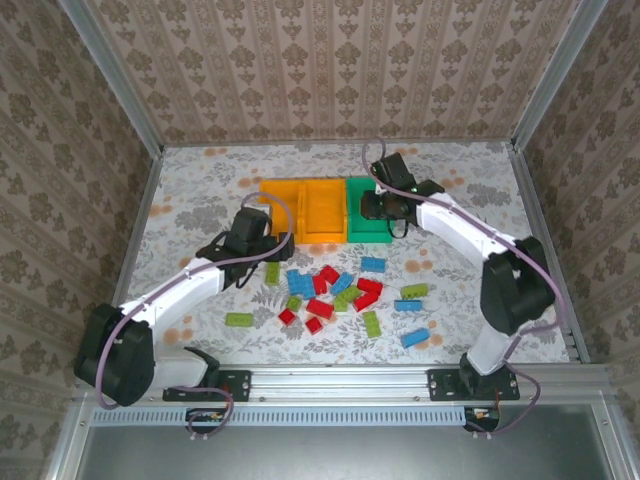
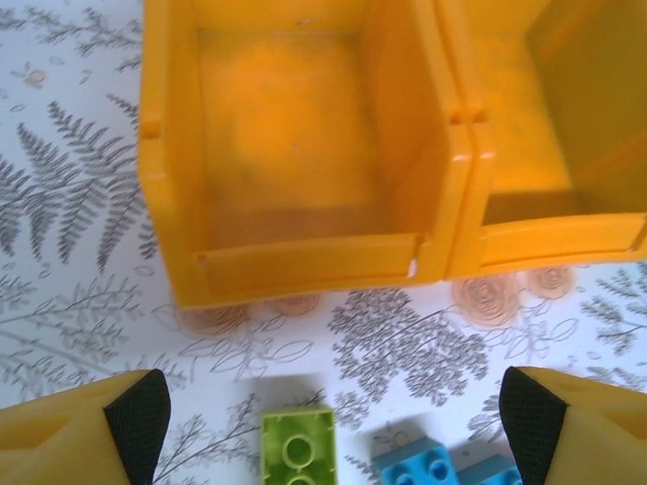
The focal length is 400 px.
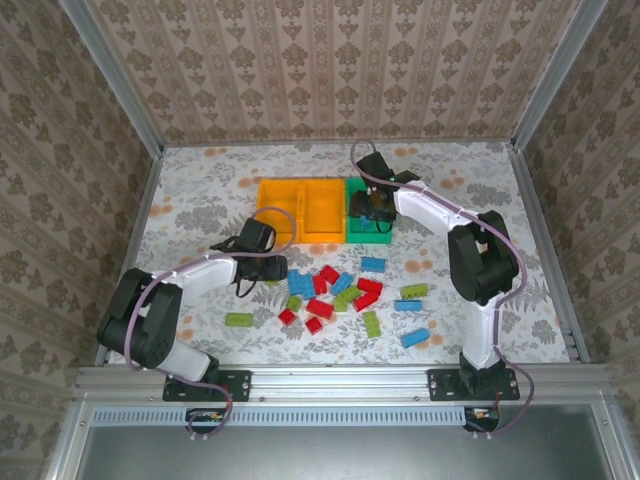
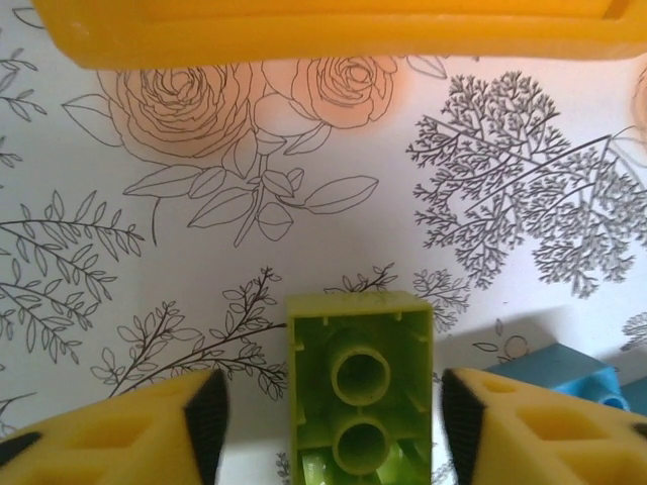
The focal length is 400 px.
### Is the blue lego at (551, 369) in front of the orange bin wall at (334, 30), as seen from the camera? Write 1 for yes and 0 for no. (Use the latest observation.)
0

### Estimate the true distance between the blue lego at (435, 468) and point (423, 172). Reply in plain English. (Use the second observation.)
roughly 13.2 cm

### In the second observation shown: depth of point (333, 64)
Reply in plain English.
I'd say 24.3 cm.

